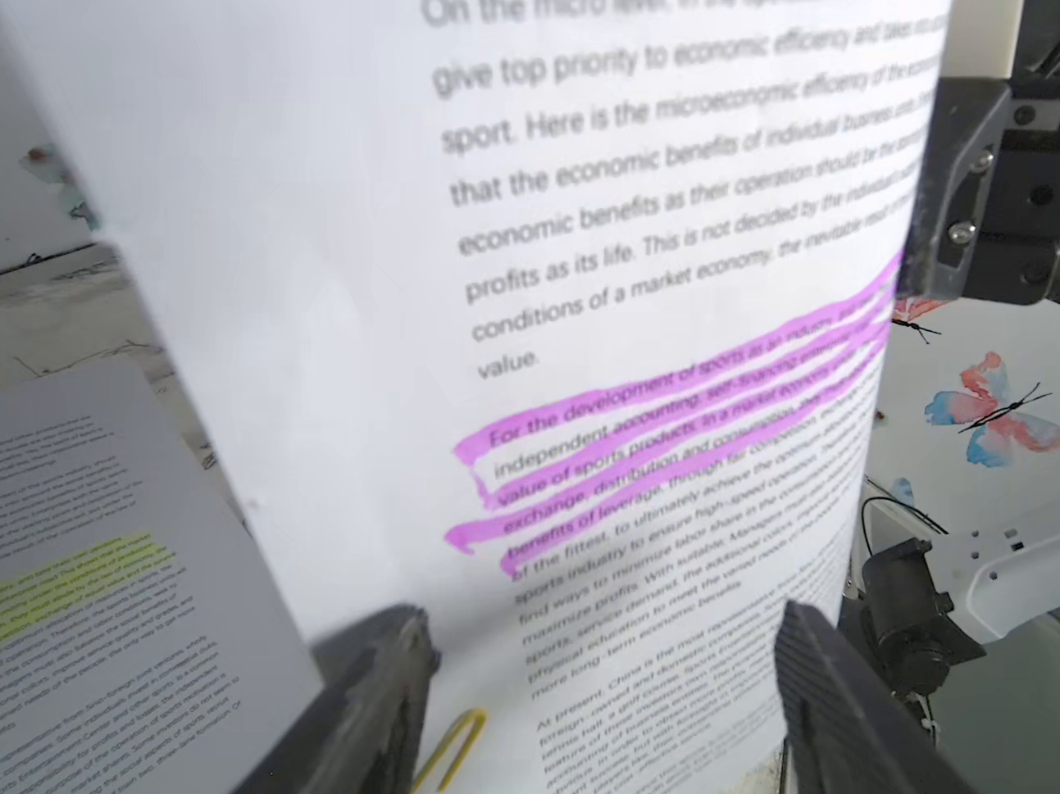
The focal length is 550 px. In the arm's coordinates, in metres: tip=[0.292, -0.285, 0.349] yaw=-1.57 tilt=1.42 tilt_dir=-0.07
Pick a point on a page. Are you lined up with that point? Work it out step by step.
Page: at (564, 156)
Where the gripper would land if lowered vertically: (530, 700)
Error right in the picture ≈ -0.032 m, ignoring height (the point only appears right of the landing spot because of the viewpoint)
Error up in the picture ≈ 0.019 m
Picture right, in the arm's axes = (cos(yaw), sin(yaw)) = (cos(-1.57), sin(-1.57)) = (0.001, -1.000)
Picture up, in the arm's axes = (-sin(yaw), cos(yaw)) = (1.000, 0.001)
Move = error right × picture right + error up × picture up = -0.032 × (0.001, -1.000) + 0.019 × (1.000, 0.001) = (0.019, 0.032) m
New position = tip + move = (0.292, -0.285) + (0.019, 0.032) = (0.311, -0.253) m
Distance to move = √(0.019² + 0.032²) = 0.037 m
Lined up (within 0.02 m)? 0.037 ≥ 0.02, so no
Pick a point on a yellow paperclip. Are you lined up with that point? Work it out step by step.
Yellow paperclip: at (451, 747)
Where the gripper would land if lowered vertically: (530, 700)
Error right in the picture ≈ -0.012 m
Error up in the picture ≈ -0.007 m
Picture right, in the arm's axes = (cos(yaw), sin(yaw)) = (cos(-1.57), sin(-1.57)) = (0.001, -1.000)
Picture up, in the arm's axes = (-sin(yaw), cos(yaw)) = (1.000, 0.001)
Move = error right × picture right + error up × picture up = -0.012 × (0.001, -1.000) + (-0.007) × (1.000, 0.001) = (-0.007, 0.012) m
New position = tip + move = (0.292, -0.285) + (-0.007, 0.012) = (0.285, -0.273) m
Distance to move = √((-0.007)² + 0.012²) = 0.014 m
Lined up (within 0.02 m)? 0.014 < 0.02, so yes
